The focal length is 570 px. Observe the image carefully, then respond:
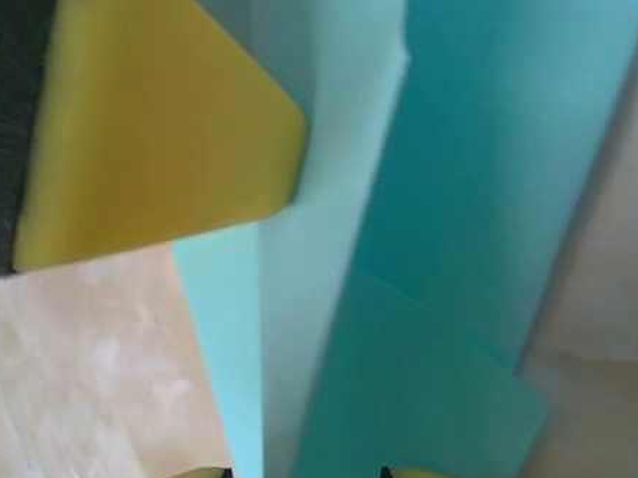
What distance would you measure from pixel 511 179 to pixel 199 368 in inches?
3.26

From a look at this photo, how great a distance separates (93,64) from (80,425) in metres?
0.146

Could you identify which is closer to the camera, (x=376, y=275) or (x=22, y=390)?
(x=376, y=275)

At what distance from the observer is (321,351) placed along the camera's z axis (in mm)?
104

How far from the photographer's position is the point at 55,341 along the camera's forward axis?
17.6cm

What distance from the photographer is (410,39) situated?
3.73 inches

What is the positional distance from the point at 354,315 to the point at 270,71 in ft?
0.165

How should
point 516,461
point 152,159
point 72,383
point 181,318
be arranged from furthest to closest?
point 72,383 > point 181,318 > point 516,461 > point 152,159

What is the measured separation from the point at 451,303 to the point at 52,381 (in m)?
0.144

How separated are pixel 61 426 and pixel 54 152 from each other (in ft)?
0.498

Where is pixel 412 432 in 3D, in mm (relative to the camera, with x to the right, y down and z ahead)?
(16, 33, 94)

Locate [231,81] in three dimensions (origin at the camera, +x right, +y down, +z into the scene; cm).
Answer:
(-1.0, -1.8, 6.7)

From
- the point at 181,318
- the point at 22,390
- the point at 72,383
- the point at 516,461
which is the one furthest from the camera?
the point at 22,390

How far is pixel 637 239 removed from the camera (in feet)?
0.245

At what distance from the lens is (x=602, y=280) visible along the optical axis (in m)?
0.077

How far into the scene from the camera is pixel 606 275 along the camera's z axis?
0.253ft

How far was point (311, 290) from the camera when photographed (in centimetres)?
10.6

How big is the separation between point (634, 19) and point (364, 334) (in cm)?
6.0

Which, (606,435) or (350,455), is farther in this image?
(350,455)

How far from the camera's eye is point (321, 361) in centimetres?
10.4

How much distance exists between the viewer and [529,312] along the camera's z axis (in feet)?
0.274

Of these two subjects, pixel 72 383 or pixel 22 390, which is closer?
pixel 72 383

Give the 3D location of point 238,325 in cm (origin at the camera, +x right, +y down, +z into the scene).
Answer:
(-1.7, 1.9, 12.1)
